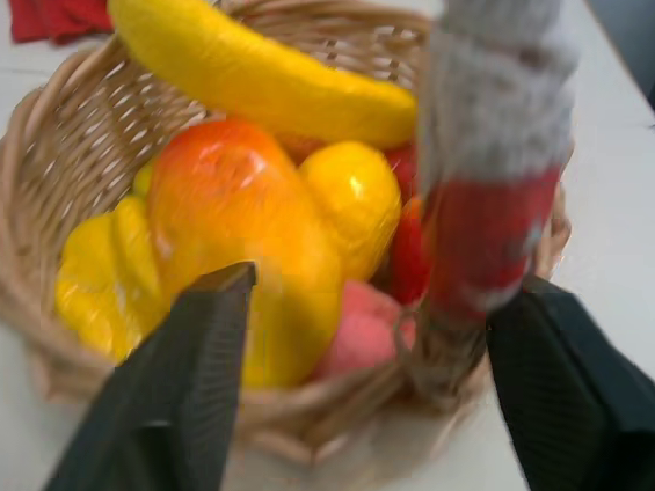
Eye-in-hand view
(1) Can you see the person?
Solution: No
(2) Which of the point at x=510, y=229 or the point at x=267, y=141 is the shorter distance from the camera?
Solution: point at x=510, y=229
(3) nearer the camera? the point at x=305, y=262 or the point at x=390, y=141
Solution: point at x=305, y=262
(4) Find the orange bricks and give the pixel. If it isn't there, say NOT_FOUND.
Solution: NOT_FOUND
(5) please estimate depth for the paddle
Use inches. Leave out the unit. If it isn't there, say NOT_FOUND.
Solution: NOT_FOUND
